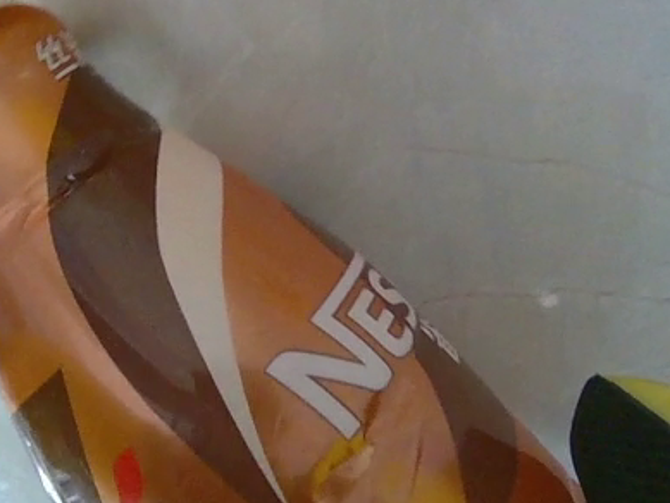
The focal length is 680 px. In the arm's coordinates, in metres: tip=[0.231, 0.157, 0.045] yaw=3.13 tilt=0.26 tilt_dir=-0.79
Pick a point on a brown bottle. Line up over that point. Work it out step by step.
Brown bottle: pixel (217, 333)
Where the gripper would land: (252, 416)
Error right in the picture ≈ -0.001 m
Error up in the picture ≈ 0.020 m
Picture right, in the arm's axes = (cos(yaw), sin(yaw)) = (cos(3.13), sin(3.13)) = (-1.000, 0.012)
Picture up, in the arm's axes = (-sin(yaw), cos(yaw)) = (-0.012, -1.000)
Move = error right × picture right + error up × picture up = -0.001 × (-1.000, 0.012) + 0.020 × (-0.012, -1.000) = (0.001, -0.020) m
Goal = tip + move = (0.231, 0.157) + (0.001, -0.020) = (0.232, 0.137) m
Length of the move = √(0.001² + (-0.020)²) = 0.02002 m
Lined up already (within 0.02 m)? 0.02002 ≥ 0.02, so no
